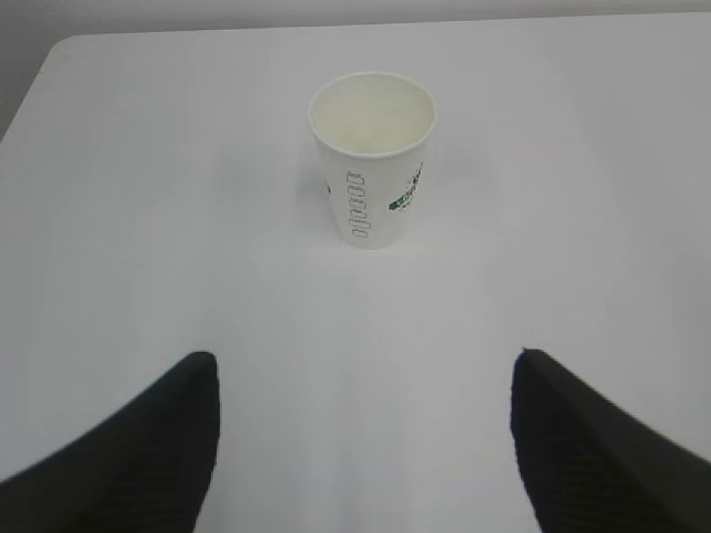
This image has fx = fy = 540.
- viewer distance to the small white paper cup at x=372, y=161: 35 centimetres.
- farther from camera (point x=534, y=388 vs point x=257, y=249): Point x=257, y=249.
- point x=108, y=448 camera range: 8 centimetres.
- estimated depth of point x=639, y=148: 50 centimetres.
